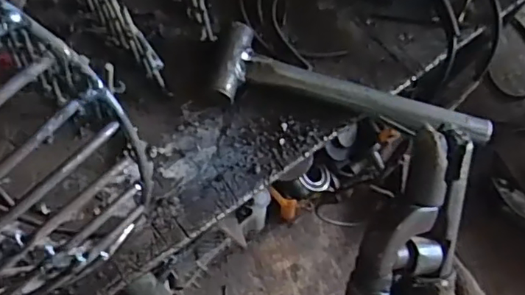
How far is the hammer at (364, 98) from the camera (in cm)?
48.3
